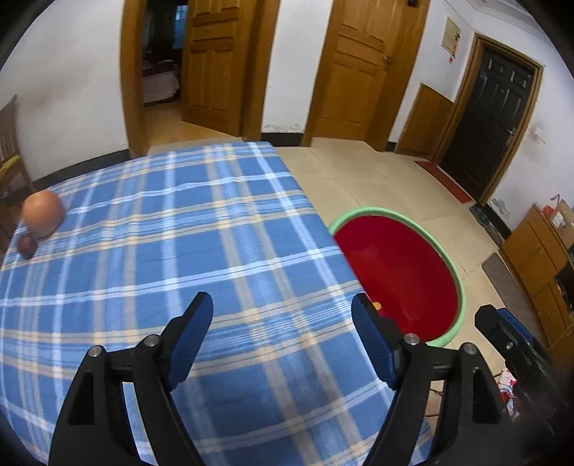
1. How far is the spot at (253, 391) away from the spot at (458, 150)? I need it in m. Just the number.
3.053
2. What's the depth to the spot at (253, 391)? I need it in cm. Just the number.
13.8
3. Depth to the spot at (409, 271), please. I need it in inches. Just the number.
14.8
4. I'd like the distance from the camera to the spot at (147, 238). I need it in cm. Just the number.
21.8
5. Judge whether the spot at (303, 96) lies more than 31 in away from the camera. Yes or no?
yes
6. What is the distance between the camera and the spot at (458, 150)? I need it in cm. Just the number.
192.8
